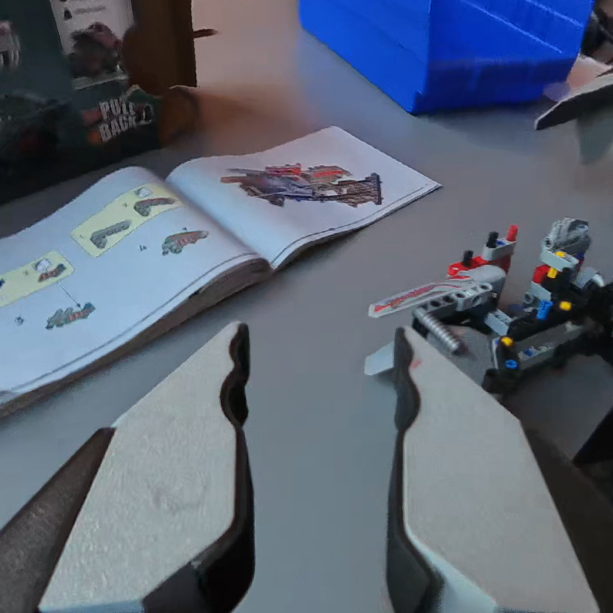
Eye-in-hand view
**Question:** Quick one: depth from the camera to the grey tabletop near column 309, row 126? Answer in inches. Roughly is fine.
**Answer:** 19 in

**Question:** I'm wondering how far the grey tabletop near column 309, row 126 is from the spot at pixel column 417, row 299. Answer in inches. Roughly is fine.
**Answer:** 12 in

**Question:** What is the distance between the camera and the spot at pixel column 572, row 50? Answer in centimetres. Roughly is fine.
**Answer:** 55 cm

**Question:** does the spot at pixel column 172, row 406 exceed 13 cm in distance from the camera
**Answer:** No

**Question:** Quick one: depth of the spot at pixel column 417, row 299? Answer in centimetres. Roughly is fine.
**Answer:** 24 cm

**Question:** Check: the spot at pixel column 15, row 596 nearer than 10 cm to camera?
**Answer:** Yes

